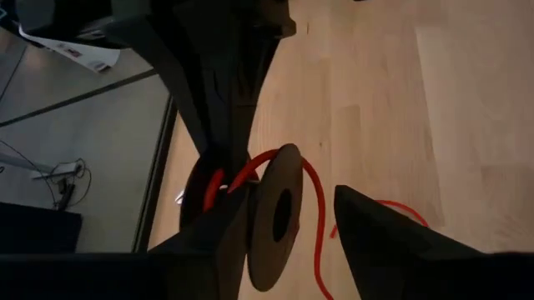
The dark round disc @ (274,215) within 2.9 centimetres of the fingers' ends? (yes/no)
Yes.

